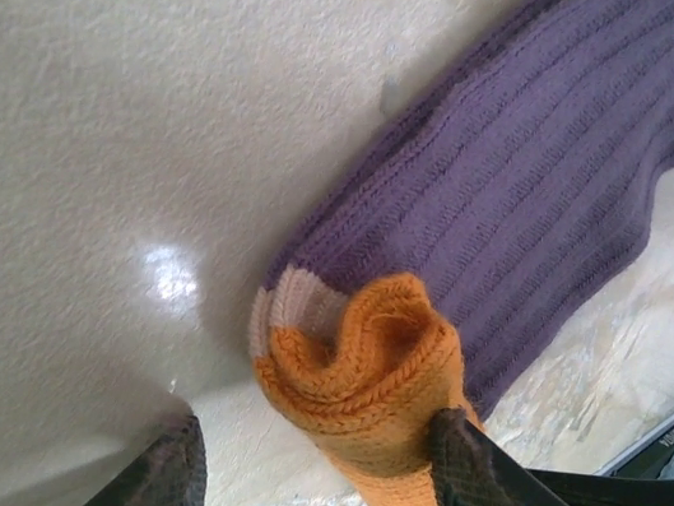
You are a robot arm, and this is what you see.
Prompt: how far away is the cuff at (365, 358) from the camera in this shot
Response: about 8.2 cm

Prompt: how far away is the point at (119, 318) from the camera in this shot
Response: about 7.7 cm

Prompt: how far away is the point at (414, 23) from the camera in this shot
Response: about 9.2 cm

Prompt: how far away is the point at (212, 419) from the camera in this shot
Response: about 9.5 cm

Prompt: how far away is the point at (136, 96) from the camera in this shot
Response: about 6.7 cm

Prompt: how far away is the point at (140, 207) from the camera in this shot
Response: about 7.3 cm

